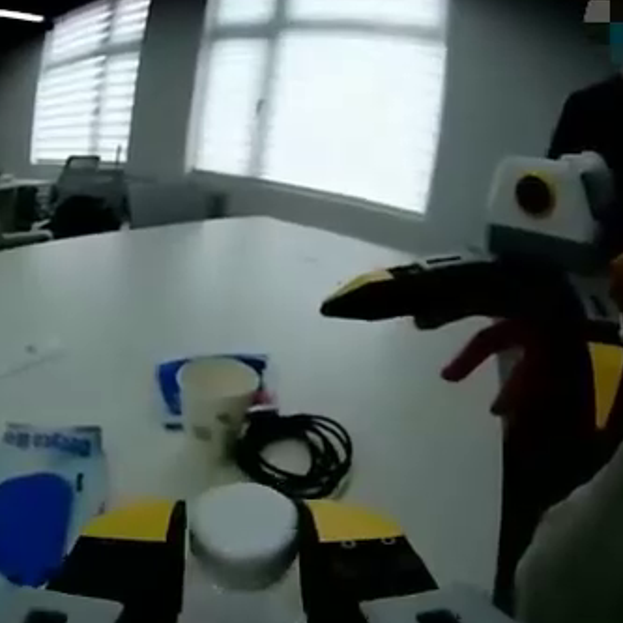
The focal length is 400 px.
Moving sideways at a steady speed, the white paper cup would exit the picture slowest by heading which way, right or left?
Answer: Right.
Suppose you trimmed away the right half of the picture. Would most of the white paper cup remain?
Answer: Yes.
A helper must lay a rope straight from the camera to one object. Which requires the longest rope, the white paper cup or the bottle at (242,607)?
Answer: The white paper cup.
